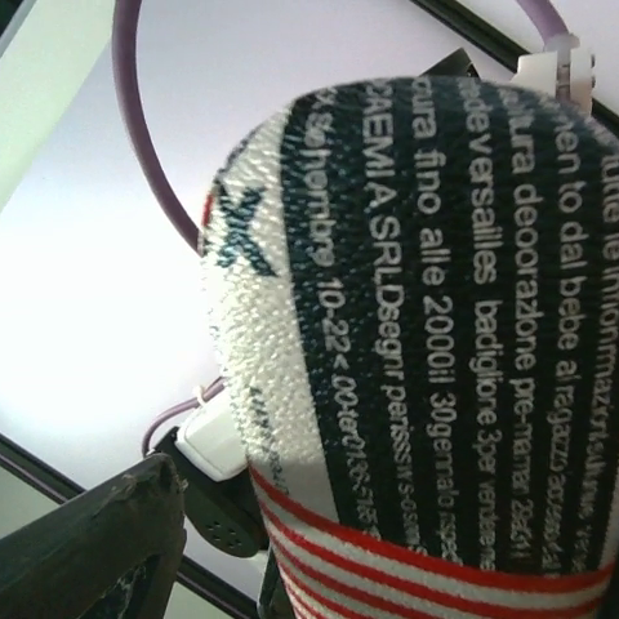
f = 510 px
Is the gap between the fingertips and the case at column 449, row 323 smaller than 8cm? yes
